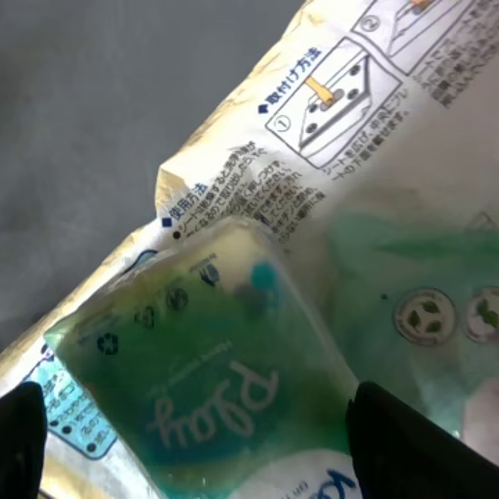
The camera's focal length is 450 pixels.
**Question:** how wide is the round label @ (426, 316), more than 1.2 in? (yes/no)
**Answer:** no

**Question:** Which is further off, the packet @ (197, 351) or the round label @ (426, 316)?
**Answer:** The round label is farther.

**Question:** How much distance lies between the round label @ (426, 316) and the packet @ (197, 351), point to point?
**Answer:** About 6.1 cm apart.

